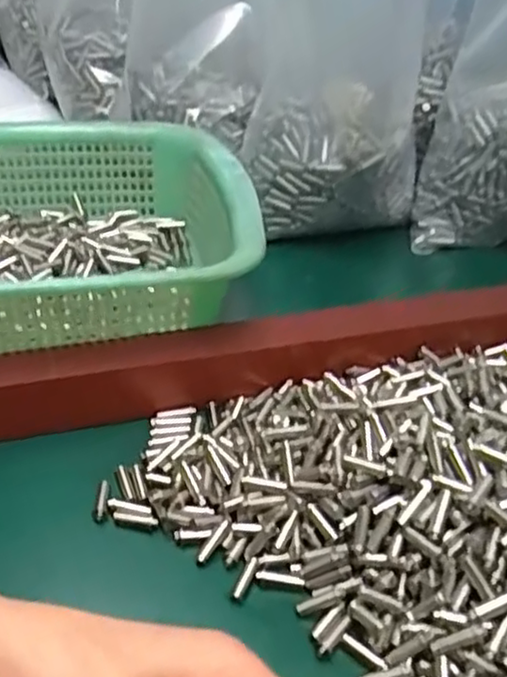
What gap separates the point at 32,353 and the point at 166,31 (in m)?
0.310

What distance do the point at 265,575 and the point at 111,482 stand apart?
0.089m

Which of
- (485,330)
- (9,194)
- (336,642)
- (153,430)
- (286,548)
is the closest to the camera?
(336,642)

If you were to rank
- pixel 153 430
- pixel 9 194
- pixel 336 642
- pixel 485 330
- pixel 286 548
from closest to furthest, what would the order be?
pixel 336 642, pixel 286 548, pixel 153 430, pixel 485 330, pixel 9 194

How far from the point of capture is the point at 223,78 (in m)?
0.564

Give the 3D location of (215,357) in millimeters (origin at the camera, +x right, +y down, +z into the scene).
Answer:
(-20, 11, 360)

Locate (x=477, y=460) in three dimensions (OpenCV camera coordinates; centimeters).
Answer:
(9.5, 5.2, 29.2)

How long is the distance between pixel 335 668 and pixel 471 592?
0.201 feet

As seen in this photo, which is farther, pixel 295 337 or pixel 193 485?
pixel 295 337

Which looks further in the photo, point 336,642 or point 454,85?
point 454,85

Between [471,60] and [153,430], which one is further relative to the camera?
[471,60]

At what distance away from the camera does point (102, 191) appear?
520 millimetres

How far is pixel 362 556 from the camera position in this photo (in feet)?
0.946

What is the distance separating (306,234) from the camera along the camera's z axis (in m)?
0.526

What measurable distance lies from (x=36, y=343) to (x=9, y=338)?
1.3 cm

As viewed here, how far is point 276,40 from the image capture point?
547 millimetres

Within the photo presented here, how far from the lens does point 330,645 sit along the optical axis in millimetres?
267

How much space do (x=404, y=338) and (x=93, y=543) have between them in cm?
20.5

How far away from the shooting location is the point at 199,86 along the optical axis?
55.0cm

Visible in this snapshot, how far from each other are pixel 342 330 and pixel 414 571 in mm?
146

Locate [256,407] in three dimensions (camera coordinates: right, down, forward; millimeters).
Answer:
(1, 38, 367)

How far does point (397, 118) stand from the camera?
496 millimetres

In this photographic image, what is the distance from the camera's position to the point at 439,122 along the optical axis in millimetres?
530
